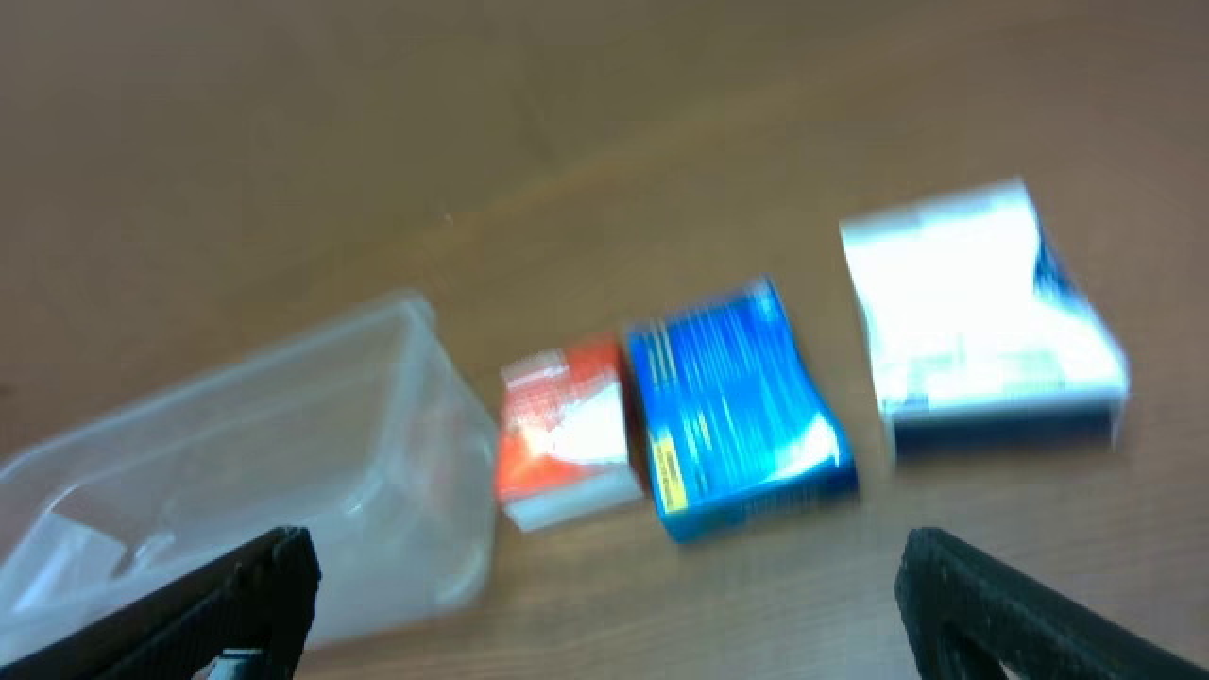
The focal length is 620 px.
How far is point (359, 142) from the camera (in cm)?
59.7
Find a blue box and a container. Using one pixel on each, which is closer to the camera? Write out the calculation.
Blue box: at (749, 444), depth: about 25.9 cm
Container: at (329, 437), depth: about 37.4 cm
Depths: 25.9 < 37.4
Answer: blue box
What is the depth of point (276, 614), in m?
0.085
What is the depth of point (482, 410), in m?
0.355
